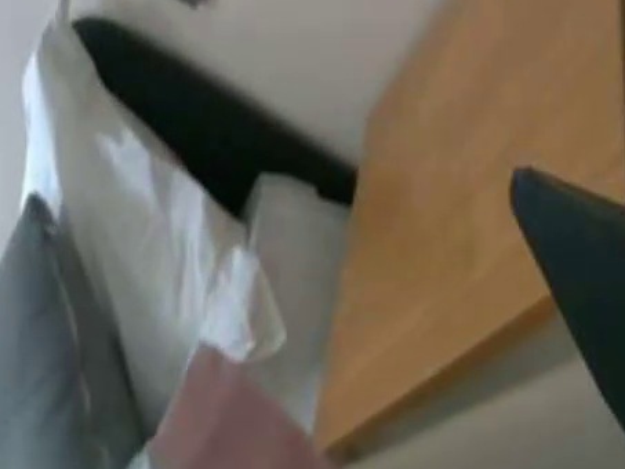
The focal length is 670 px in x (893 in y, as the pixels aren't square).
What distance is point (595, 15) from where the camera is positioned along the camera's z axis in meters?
0.453

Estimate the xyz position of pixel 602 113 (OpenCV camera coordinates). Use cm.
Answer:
(16.2, -5.3, 41.5)

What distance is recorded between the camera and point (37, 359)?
2.482 ft

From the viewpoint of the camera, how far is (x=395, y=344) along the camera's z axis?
0.576 meters

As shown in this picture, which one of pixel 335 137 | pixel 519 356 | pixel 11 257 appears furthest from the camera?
pixel 335 137

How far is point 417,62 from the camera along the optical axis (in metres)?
0.743

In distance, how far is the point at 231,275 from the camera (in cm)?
80.5

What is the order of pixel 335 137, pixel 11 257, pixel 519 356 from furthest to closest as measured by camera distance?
pixel 335 137
pixel 11 257
pixel 519 356

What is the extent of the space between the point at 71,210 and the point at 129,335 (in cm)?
13.9

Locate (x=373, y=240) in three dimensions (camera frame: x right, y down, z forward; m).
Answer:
(0.057, 0.003, 0.703)

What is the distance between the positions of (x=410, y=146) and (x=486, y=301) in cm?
23.9

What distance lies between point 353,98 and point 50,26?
38.4 centimetres

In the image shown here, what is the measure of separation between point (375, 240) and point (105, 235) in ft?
1.120

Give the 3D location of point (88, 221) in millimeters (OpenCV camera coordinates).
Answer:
(-281, -11, 818)

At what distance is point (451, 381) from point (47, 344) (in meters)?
0.477

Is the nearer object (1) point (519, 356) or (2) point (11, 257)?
(1) point (519, 356)

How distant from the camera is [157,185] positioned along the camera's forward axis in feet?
2.685

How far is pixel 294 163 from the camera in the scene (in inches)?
36.22

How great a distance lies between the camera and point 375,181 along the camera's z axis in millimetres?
755

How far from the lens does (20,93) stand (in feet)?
3.281

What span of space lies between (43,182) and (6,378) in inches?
7.37
